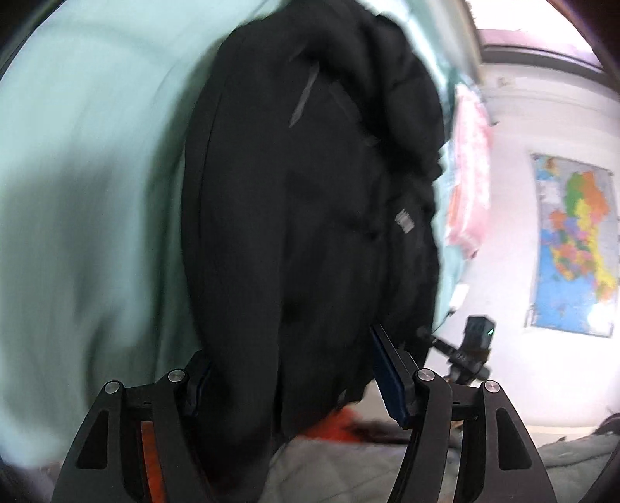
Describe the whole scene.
A black garment with a hood or thick folds lies on pale green fabric, with the black gripper fingers in the foreground. A pink cloth lies beyond it, and a colorful map hangs on a white wall to the right. Another dark mechanical device can be seen near the wall.

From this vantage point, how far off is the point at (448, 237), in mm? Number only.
757

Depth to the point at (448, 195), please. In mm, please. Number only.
732

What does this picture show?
It shows a gripper's view of a black garment on pale green fabric, with a colorful map on the wall nearby.

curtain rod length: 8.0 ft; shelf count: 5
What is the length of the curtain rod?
8.0 ft

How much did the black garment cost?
Can't tell from the photo.

